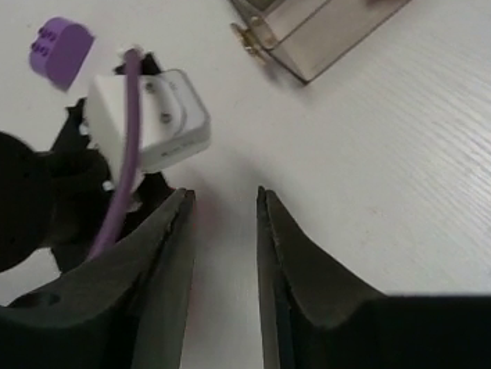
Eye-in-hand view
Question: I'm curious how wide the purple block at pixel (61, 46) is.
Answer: ~0.046 metres

